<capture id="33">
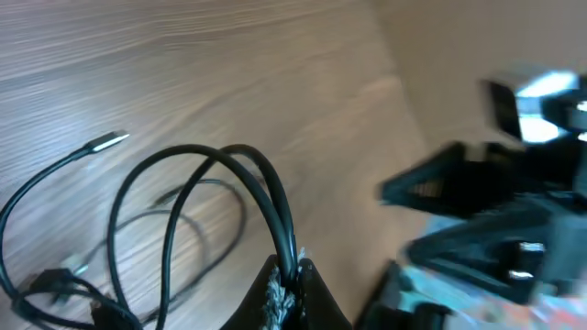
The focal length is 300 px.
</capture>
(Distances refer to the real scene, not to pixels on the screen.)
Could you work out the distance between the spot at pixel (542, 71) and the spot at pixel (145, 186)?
0.389 m.
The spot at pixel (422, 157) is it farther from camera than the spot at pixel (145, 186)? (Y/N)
Y.
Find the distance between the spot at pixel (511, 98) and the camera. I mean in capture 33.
0.180 m.
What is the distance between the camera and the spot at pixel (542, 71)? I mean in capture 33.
0.174 m.
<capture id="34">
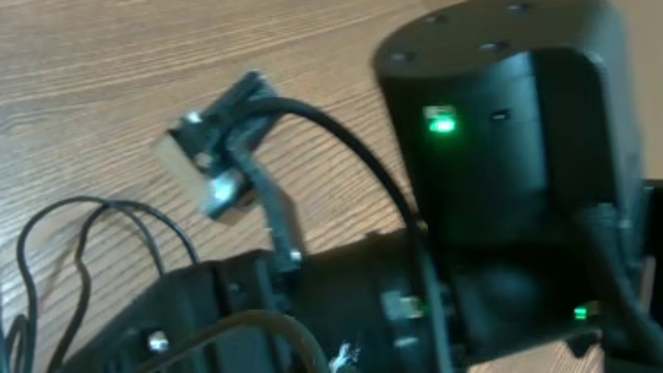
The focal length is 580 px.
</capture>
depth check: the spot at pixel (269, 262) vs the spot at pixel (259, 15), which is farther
The spot at pixel (259, 15).
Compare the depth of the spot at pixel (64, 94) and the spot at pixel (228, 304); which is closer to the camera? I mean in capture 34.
The spot at pixel (228, 304).
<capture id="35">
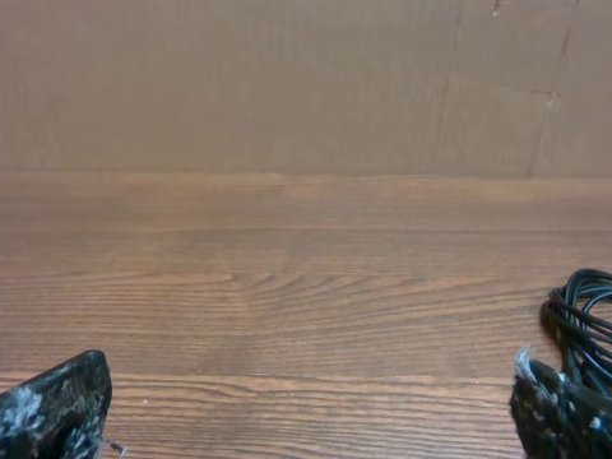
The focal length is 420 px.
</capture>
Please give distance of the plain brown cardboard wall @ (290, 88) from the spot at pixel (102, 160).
0.306 m.
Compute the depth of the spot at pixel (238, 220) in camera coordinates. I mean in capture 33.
0.443 m.
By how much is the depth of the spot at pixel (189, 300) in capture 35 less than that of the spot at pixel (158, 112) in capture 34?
0.166 m.
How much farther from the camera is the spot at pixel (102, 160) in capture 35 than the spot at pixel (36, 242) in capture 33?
0.344 m.
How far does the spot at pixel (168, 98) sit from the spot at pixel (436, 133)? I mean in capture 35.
0.380 m.
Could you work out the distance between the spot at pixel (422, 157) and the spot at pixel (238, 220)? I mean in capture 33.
0.658 m.
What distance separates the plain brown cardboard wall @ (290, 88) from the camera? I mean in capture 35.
0.567 m.
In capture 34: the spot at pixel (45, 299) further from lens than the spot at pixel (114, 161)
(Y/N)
N.
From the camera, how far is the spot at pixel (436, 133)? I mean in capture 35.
0.588 m.
